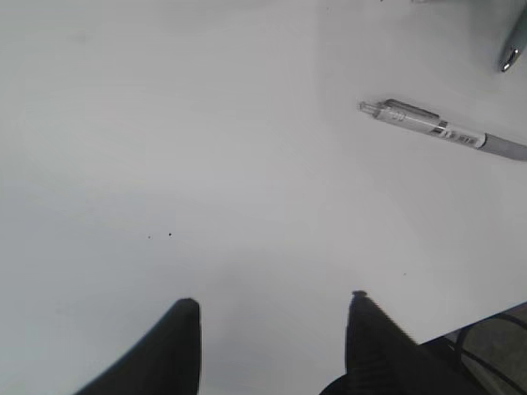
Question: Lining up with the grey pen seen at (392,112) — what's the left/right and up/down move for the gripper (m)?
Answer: right by 0.082 m, up by 0.022 m

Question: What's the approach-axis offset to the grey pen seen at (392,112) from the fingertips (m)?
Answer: 0.216 m

